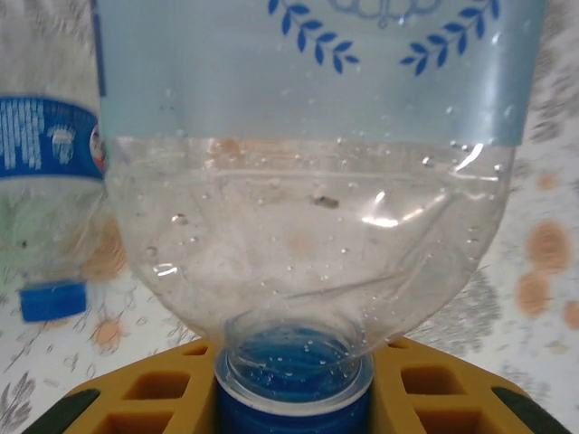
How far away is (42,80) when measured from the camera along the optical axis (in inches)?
9.11

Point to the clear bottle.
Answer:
(308, 227)

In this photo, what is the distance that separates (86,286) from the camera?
0.715 feet

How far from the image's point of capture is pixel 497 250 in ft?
0.879

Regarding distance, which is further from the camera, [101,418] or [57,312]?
[57,312]

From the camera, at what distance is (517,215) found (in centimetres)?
27.5

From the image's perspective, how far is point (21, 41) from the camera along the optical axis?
23.3cm

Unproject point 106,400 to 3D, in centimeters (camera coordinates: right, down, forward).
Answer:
(-3.1, 3.1, 6.0)

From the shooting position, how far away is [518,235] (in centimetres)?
27.3

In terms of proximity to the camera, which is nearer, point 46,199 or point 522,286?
point 46,199

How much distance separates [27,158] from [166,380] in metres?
0.155

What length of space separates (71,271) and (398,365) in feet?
0.698

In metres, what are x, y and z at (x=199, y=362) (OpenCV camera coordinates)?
(-0.018, 0.030, 0.074)

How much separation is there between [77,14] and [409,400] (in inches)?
11.75

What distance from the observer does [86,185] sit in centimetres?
18.2

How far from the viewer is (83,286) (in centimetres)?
19.5

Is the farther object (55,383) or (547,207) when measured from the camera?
(547,207)

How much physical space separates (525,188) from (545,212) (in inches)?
1.01
